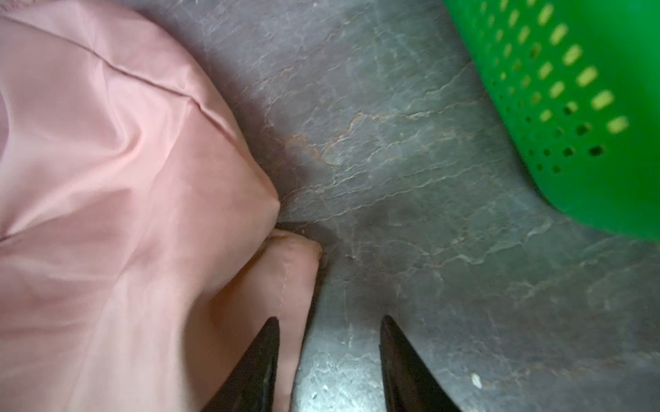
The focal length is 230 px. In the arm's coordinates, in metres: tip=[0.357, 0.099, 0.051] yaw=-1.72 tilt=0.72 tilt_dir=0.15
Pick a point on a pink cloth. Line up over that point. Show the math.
Pink cloth: at (179, 192)
Where the gripper would land: (341, 309)
Error right in the picture ~ -0.067 m
Error up in the picture ~ 0.057 m
Picture right, in the arm's axes = (cos(yaw), sin(yaw)) = (cos(-1.72), sin(-1.72)) = (-0.149, -0.989)
Picture up, in the arm's axes = (-sin(yaw), cos(yaw)) = (0.989, -0.149)
Move = error right * picture right + error up * picture up = -0.067 * (-0.149, -0.989) + 0.057 * (0.989, -0.149) = (0.066, 0.058) m
New position = tip + move = (0.357, 0.099) + (0.066, 0.058) = (0.423, 0.157) m
Length of the move = sqrt(0.066**2 + 0.058**2) = 0.088 m
Already lined up (within 0.02 m)? 0.088 >= 0.02, so no
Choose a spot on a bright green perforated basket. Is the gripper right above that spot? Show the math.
Bright green perforated basket: at (567, 57)
Where the gripper would land: (341, 309)
Error right in the picture ~ 0.084 m
Error up in the picture ~ 0.083 m
Picture right, in the arm's axes = (cos(yaw), sin(yaw)) = (cos(-1.72), sin(-1.72)) = (-0.149, -0.989)
Picture up, in the arm's axes = (-sin(yaw), cos(yaw)) = (0.989, -0.149)
Move = error right * picture right + error up * picture up = 0.084 * (-0.149, -0.989) + 0.083 * (0.989, -0.149) = (0.070, -0.095) m
New position = tip + move = (0.357, 0.099) + (0.070, -0.095) = (0.427, 0.004) m
Length of the move = sqrt(0.070**2 + (-0.095)**2) = 0.118 m
Lined up (within 0.02 m)? 0.118 >= 0.02, so no
